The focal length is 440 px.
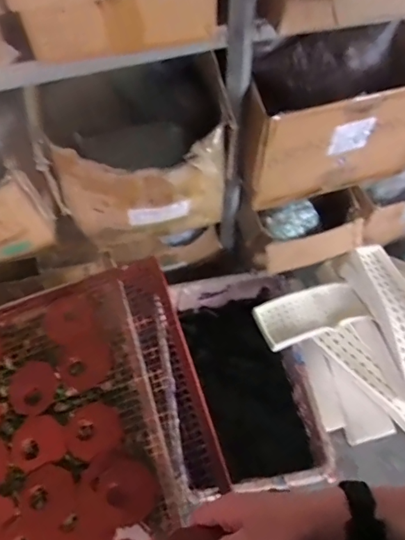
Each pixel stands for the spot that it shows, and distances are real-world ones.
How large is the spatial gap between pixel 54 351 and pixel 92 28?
24.52 inches

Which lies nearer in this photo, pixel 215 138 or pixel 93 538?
pixel 93 538

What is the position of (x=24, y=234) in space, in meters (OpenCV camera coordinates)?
(-0.402, -0.080, 0.980)

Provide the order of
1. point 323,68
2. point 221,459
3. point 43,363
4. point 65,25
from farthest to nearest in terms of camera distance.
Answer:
point 323,68
point 43,363
point 221,459
point 65,25

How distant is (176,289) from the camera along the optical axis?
4.714 ft

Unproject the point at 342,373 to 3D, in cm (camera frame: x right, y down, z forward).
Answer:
(43.5, 31.9, 138.3)

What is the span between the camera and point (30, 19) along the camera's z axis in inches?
27.74

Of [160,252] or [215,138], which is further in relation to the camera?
[160,252]

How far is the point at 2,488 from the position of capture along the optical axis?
840mm

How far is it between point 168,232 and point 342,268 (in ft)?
1.981

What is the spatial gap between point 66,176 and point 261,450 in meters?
1.123

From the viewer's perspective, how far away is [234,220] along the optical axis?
1.398m

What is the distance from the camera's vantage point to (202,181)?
960 millimetres

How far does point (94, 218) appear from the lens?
3.315ft

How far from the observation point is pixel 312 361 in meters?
1.411

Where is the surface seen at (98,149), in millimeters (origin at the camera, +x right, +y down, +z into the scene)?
(-238, -275, 989)

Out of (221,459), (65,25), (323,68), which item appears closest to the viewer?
(65,25)

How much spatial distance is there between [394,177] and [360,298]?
373 millimetres

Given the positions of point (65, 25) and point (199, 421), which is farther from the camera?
point (199, 421)

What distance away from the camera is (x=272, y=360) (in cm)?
153.0

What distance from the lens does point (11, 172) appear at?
893mm

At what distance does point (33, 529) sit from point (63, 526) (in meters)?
0.059

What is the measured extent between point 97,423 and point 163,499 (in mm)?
180
